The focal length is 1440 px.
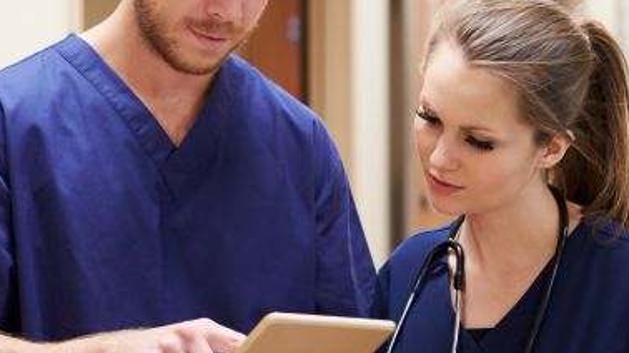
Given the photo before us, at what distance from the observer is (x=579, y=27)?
1.62 metres

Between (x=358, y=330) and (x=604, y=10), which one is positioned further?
(x=604, y=10)

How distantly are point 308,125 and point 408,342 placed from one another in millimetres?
292

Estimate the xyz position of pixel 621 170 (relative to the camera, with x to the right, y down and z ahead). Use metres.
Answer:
(0.36, -0.01, 1.67)

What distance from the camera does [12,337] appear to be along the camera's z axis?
146 centimetres

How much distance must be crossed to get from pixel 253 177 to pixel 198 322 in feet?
1.16

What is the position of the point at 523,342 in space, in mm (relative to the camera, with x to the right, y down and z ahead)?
(229, 182, 1578)

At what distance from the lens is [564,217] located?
63.7 inches

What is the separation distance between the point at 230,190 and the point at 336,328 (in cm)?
41

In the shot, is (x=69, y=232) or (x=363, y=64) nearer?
(x=69, y=232)

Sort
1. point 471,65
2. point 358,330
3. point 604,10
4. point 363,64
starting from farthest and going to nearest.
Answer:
point 604,10, point 363,64, point 471,65, point 358,330

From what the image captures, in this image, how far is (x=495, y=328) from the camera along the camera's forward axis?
62.9 inches

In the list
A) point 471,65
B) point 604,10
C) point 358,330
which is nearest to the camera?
point 358,330

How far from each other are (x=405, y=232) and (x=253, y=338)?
395 centimetres

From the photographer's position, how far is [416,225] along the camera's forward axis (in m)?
5.20

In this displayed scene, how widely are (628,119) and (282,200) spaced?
0.42 meters

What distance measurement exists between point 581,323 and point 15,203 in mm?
614

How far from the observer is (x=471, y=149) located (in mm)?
1528

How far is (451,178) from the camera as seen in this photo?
1.53m

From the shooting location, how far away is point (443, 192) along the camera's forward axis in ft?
5.07

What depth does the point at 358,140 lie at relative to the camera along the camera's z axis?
15.8 ft

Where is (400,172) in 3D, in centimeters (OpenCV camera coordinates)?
(31, -1, 519)
